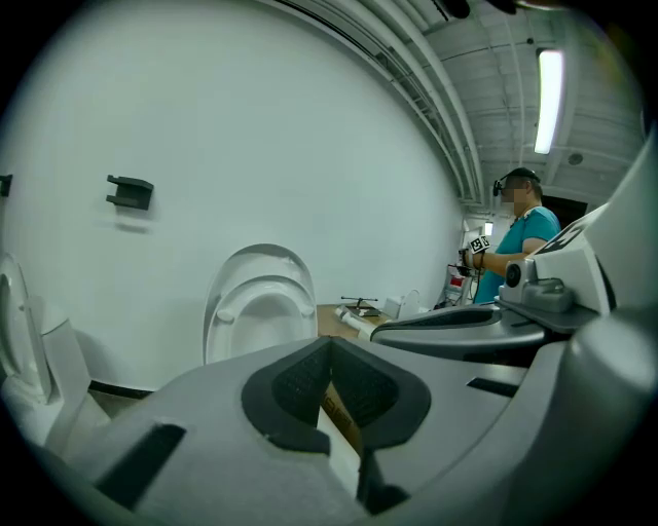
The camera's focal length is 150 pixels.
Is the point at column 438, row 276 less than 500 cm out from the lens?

Yes

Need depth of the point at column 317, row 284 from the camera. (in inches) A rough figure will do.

Around 34 in

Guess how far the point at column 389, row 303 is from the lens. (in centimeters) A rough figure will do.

Around 117 cm

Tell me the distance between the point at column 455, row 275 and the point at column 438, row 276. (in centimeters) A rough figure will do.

Around 80 cm

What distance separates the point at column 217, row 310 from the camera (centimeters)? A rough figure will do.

Around 33 cm

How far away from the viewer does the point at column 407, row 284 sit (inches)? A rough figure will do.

Around 60 in

